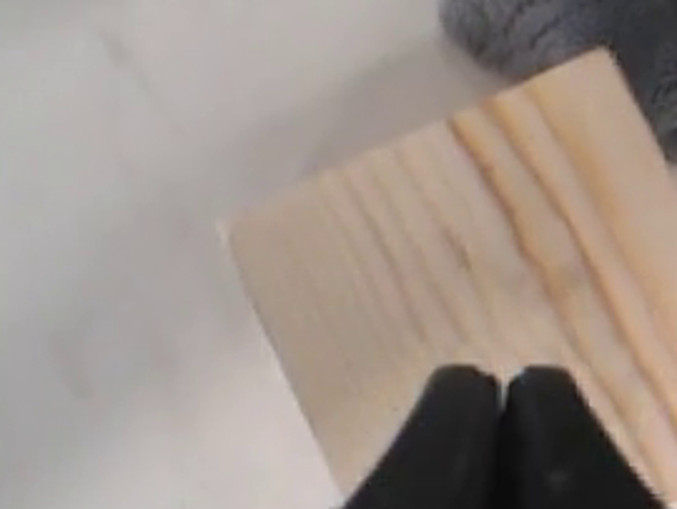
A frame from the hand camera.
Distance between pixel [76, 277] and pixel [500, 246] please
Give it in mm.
Best guess: 124 mm.
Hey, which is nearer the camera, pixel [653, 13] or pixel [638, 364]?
Should be pixel [638, 364].
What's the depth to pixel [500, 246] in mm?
221 mm or so.
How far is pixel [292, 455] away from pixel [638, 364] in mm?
I'd say 110 mm.
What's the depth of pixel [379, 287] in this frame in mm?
Close to 222 mm.
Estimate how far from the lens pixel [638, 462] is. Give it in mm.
Around 218 mm.
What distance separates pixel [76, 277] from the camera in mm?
305 mm.
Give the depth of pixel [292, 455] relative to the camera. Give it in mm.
The camera is 304 mm from pixel [292, 455].
